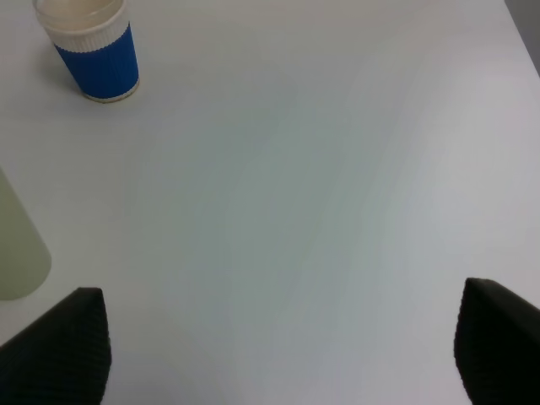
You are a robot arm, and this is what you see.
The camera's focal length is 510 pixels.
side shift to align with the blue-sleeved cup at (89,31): 14.7 cm to the left
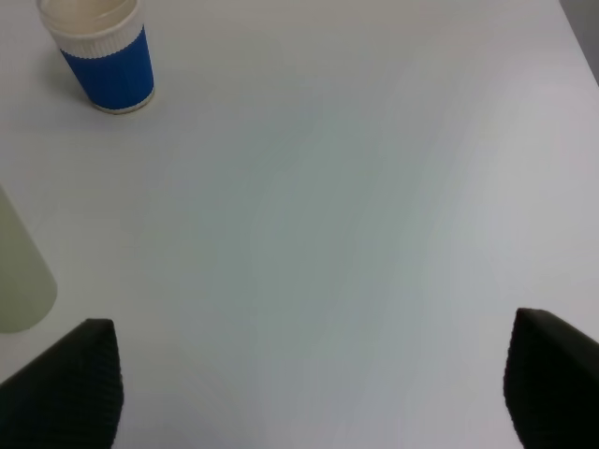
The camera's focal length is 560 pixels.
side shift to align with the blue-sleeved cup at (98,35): 14.7 cm to the left
